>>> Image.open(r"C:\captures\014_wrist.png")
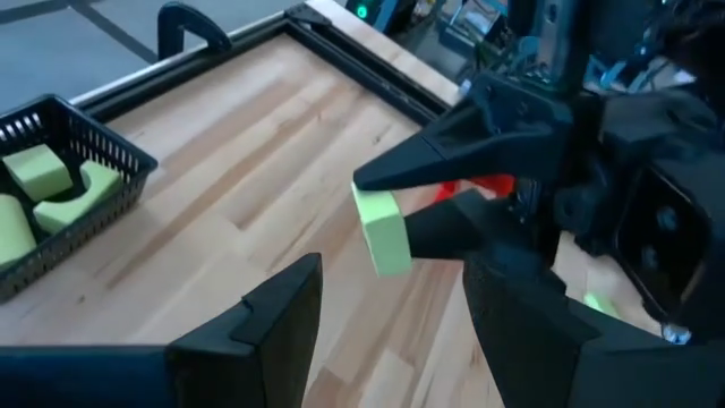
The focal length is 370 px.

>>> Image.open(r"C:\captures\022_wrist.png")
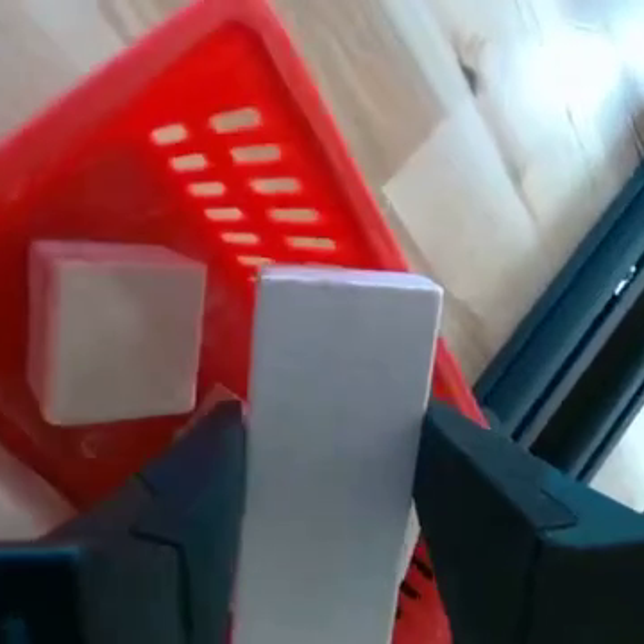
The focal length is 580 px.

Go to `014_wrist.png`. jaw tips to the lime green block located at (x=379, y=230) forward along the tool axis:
3 cm.
